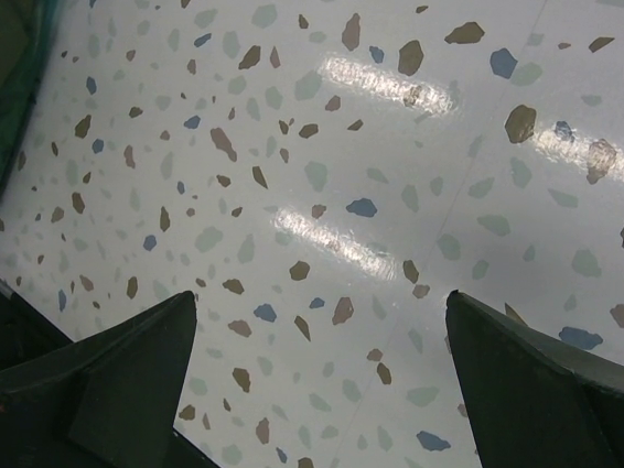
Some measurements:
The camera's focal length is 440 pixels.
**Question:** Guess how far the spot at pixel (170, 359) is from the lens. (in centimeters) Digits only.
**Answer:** 12.3

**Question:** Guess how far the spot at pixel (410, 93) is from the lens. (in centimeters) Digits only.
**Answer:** 24.5

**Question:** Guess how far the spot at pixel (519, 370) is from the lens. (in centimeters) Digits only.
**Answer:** 9.2

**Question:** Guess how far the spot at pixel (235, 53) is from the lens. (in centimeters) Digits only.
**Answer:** 30.1

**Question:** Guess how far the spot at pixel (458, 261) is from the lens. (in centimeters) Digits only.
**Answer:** 23.8

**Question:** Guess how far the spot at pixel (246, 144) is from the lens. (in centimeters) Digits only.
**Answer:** 30.1

